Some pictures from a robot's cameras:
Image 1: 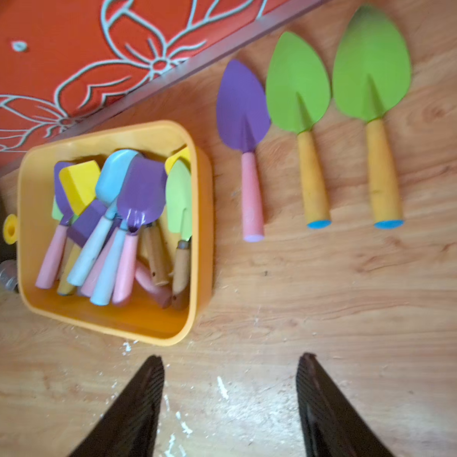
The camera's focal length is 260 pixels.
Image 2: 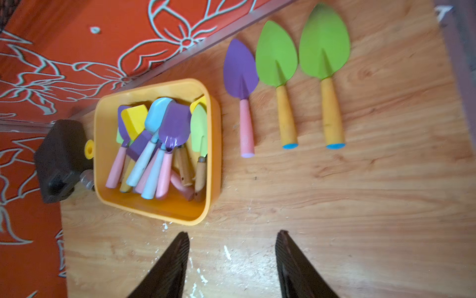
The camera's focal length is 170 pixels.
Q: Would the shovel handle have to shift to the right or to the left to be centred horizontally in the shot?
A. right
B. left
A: B. left
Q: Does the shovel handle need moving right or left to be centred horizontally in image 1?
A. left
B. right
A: A. left
